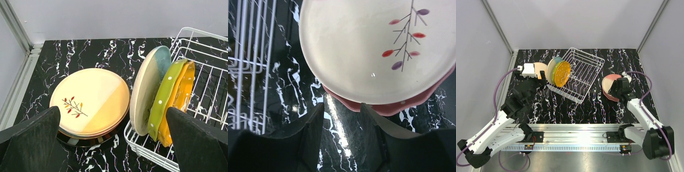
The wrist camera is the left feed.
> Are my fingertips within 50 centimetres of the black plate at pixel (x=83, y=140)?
Yes.
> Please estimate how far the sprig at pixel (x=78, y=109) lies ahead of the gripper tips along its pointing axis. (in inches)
About 7.1 inches along the axis.
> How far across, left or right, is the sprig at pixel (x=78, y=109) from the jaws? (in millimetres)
Should be 98 millimetres left.
